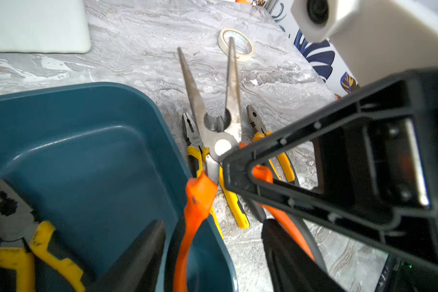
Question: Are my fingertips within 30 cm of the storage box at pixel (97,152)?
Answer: yes

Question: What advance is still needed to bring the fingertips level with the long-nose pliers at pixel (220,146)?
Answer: ~0.027 m

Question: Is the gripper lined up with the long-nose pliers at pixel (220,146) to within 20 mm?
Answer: no

